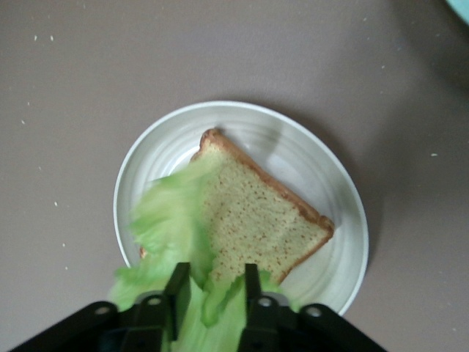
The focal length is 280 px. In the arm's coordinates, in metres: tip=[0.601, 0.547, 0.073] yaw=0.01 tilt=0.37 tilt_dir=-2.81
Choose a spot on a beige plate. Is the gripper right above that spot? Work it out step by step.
Beige plate: at (322, 184)
Where the gripper would land: (242, 245)
Offset right in the picture ≈ 0.052 m
Offset up in the picture ≈ 0.043 m
Picture right, in the arm's axes = (cos(yaw), sin(yaw)) = (cos(0.01), sin(0.01)) = (1.000, 0.010)
Picture up, in the arm's axes = (-sin(yaw), cos(yaw)) = (-0.010, 1.000)
Move = offset right × picture right + offset up × picture up = 0.052 × (1.000, 0.010) + 0.043 × (-0.010, 1.000) = (0.052, 0.044) m
Goal = tip + move = (0.601, 0.547) + (0.052, 0.044) = (0.653, 0.591) m
Distance to move = √(0.052² + 0.044²) = 0.068 m
Lined up (within 0.02 m)? 0.068 ≥ 0.02, so no
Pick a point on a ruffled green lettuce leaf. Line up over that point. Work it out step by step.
Ruffled green lettuce leaf: at (173, 220)
Where the gripper would land: (242, 245)
Offset right in the picture ≈ -0.040 m
Offset up in the picture ≈ 0.024 m
Picture right, in the arm's axes = (cos(yaw), sin(yaw)) = (cos(0.01), sin(0.01)) = (1.000, 0.010)
Picture up, in the arm's axes = (-sin(yaw), cos(yaw)) = (-0.010, 1.000)
Move = offset right × picture right + offset up × picture up = -0.040 × (1.000, 0.010) + 0.024 × (-0.010, 1.000) = (-0.040, 0.024) m
Goal = tip + move = (0.601, 0.547) + (-0.040, 0.024) = (0.561, 0.571) m
Distance to move = √((-0.040)² + 0.024²) = 0.047 m
Lined up to begin with (within 0.02 m)? 0.047 ≥ 0.02, so no
